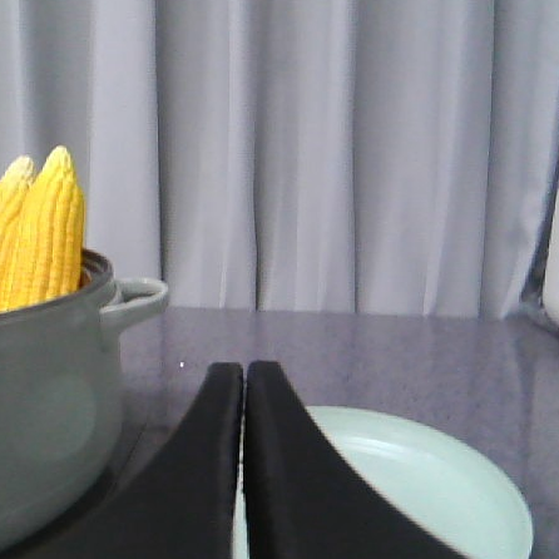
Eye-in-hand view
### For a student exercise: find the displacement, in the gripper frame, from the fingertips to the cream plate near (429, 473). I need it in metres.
Right: 0.118 m, down: 0.199 m, forward: 0.213 m.

